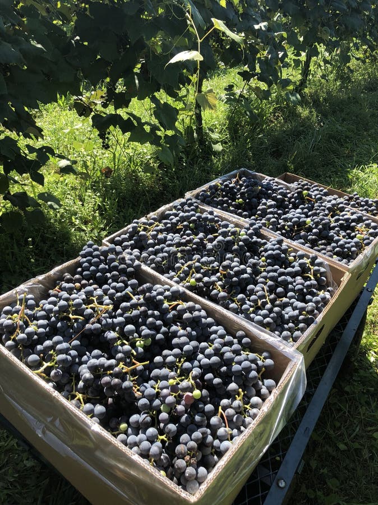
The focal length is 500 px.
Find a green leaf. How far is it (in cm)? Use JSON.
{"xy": [186, 56], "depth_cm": 147.9}
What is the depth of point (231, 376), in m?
1.340
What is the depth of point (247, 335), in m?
1.439
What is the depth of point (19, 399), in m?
1.327
